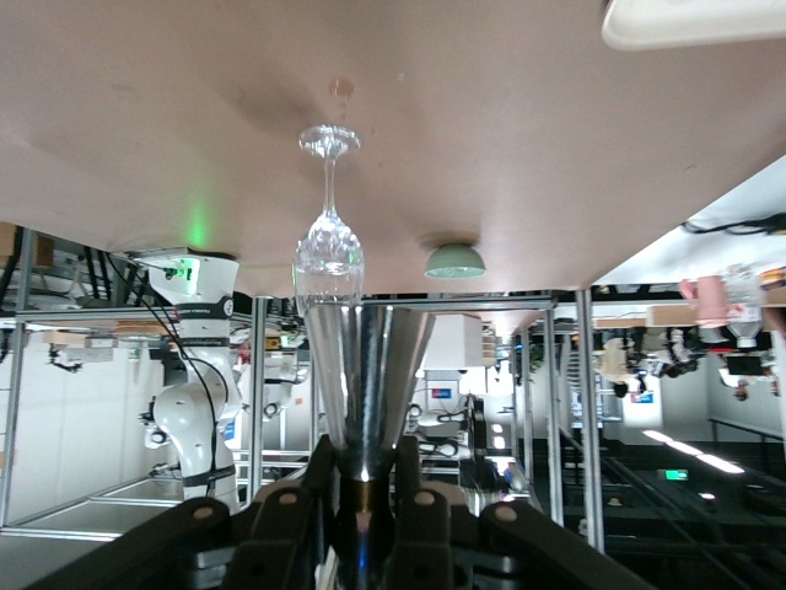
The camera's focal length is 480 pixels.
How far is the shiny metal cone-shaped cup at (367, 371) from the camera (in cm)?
13.4
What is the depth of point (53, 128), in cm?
49.0
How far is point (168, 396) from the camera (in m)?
0.99
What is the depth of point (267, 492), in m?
0.12
